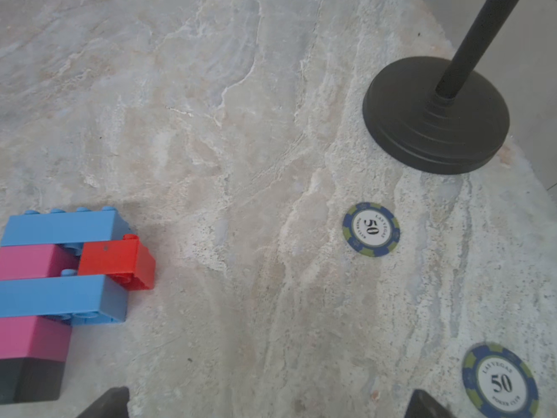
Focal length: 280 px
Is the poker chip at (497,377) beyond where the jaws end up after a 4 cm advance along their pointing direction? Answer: yes
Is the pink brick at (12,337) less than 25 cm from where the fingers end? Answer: yes
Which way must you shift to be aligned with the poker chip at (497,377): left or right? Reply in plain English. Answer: Hmm, right.
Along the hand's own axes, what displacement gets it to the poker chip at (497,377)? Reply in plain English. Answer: The gripper should go 13.6 cm to the right, 5.4 cm down and 5.4 cm forward.
